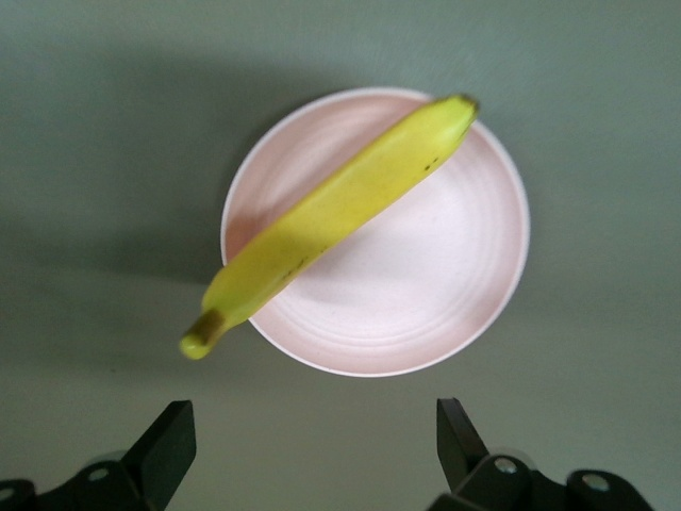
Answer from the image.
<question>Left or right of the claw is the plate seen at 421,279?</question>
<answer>Hmm, right.</answer>
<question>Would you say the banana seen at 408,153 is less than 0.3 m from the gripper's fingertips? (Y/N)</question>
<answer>Y</answer>
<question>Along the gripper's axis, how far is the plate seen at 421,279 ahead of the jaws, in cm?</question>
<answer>13.0 cm ahead.</answer>
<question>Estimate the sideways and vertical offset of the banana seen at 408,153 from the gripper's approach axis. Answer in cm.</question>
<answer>You'd move 4.7 cm right and 10.8 cm up.</answer>
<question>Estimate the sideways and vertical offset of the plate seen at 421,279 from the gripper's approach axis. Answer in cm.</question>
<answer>You'd move 6.7 cm right and 2.9 cm up.</answer>
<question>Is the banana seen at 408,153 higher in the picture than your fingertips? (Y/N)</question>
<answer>Y.</answer>
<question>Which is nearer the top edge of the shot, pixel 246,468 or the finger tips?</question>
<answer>The finger tips are closer to the top edge than pixel 246,468.</answer>
